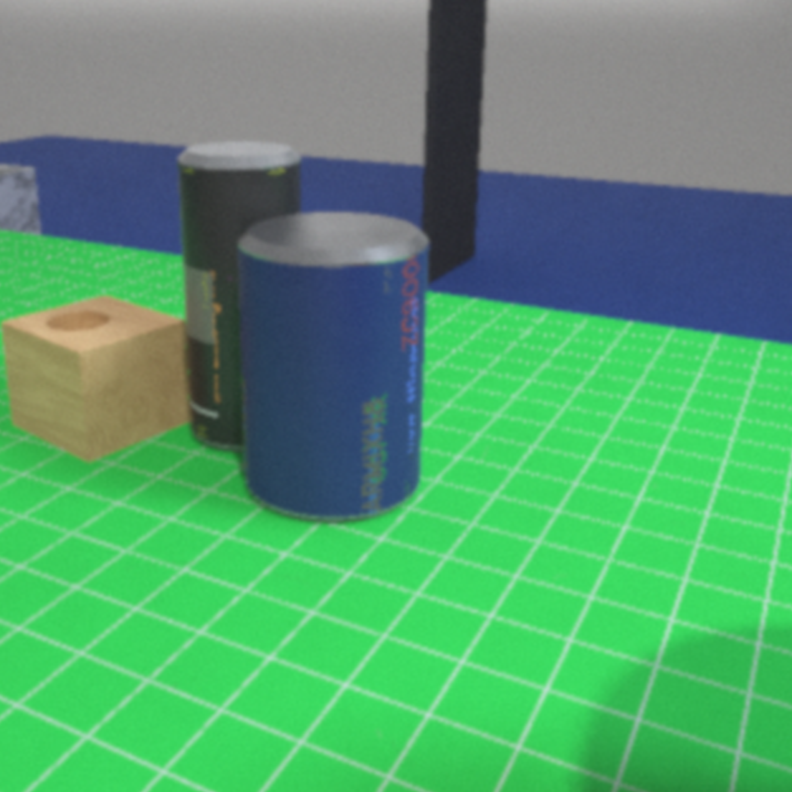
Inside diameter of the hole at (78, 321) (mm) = 29 millimetres
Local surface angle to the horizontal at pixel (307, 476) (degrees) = 90 deg
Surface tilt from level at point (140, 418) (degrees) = 90 deg
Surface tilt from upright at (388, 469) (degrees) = 0 deg
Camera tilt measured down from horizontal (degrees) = 23 deg
